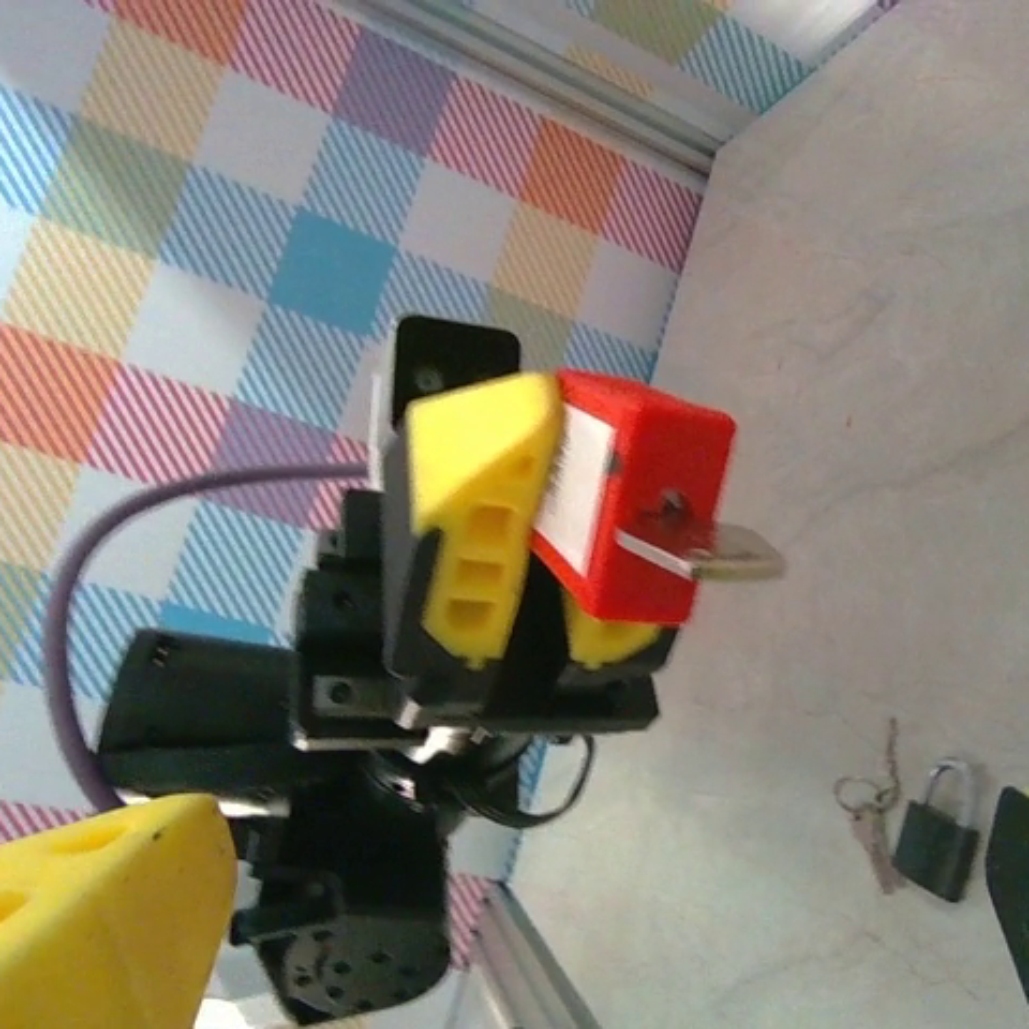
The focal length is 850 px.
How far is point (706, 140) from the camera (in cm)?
81.8
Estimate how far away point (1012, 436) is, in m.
0.365
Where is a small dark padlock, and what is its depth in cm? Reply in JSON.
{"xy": [937, 845], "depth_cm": 32.2}
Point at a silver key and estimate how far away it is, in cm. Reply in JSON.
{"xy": [867, 819], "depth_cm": 37.0}
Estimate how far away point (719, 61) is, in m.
0.709
